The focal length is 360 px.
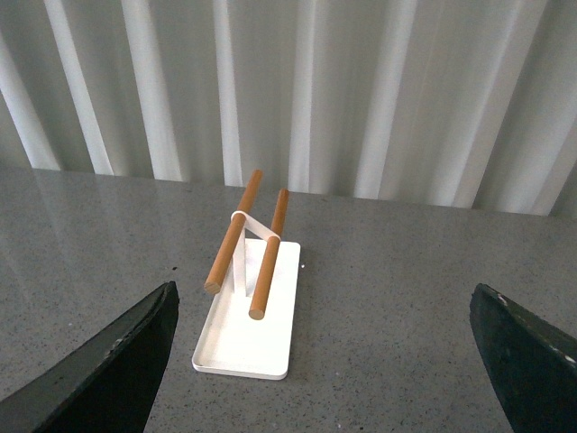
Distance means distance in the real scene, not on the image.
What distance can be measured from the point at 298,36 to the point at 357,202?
0.33 m

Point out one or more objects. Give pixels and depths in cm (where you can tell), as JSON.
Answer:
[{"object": "tray", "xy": [248, 325]}, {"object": "desktop", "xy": [388, 316], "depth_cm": 46.6}]

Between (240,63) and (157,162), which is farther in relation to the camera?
(157,162)

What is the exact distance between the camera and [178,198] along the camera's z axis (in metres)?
0.71

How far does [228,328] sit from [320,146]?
0.40m

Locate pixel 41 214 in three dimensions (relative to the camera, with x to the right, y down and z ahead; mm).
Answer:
(-449, -14, 647)

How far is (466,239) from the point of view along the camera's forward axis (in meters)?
0.63

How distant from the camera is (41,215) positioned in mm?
644

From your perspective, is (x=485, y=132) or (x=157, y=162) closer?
(x=485, y=132)

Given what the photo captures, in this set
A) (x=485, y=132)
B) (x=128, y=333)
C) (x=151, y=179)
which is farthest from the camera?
(x=151, y=179)

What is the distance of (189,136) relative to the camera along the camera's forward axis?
2.432 ft

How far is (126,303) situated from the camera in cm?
46.8

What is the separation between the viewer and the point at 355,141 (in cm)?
70.7

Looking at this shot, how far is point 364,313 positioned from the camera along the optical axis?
1.540 feet

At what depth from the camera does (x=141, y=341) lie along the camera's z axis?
0.08 metres

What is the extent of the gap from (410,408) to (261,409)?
15.1 cm

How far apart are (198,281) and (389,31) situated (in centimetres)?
48.7

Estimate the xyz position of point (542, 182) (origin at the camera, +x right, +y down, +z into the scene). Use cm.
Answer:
(48.0, -7.4, 67.3)
